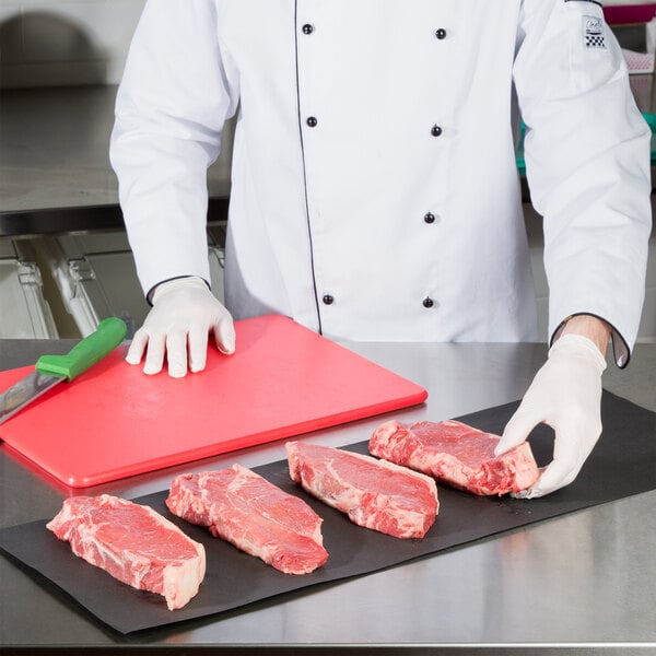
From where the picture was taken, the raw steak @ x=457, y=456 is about 5.7 feet away.
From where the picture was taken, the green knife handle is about 6.5 feet away.
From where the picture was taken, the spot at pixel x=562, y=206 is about 6.9 feet away.
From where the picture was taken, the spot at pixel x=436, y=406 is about 6.4 feet away.
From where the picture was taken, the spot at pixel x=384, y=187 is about 7.3 feet away.
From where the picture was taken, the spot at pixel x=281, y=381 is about 6.6 feet away.
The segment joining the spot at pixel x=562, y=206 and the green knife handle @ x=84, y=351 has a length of 2.0 feet.
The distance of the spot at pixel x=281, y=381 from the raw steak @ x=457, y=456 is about 1.1 feet.
